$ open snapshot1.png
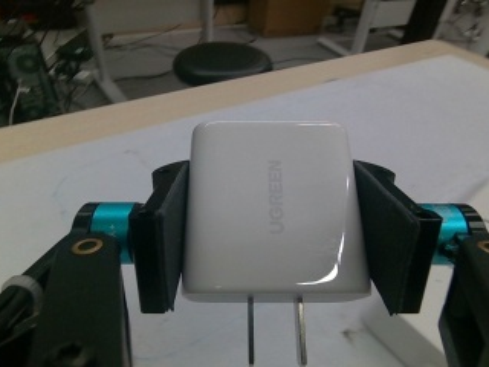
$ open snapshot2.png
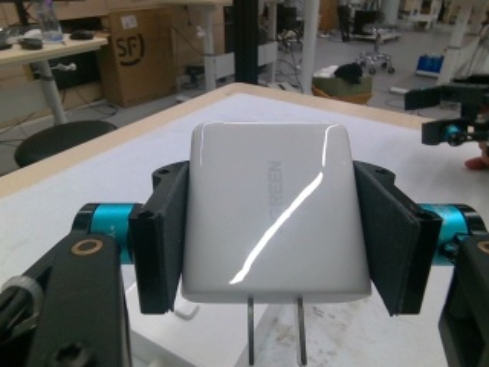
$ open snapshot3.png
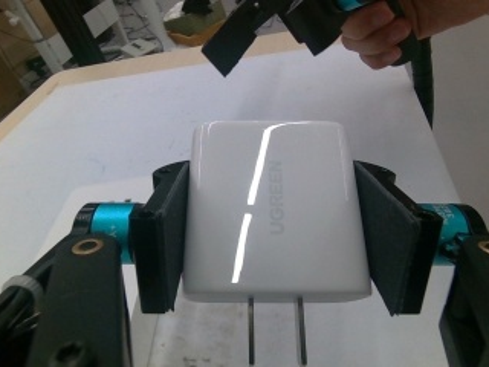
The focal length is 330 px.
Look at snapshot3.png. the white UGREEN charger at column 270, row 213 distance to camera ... 80mm.
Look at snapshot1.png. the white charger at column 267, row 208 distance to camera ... 86mm.
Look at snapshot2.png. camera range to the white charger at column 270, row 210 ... 82mm.
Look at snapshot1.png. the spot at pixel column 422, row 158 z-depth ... 323mm.
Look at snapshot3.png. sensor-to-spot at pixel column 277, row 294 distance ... 82mm.
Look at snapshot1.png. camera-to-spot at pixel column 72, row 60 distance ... 1886mm.
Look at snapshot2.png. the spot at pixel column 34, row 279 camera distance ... 66mm.
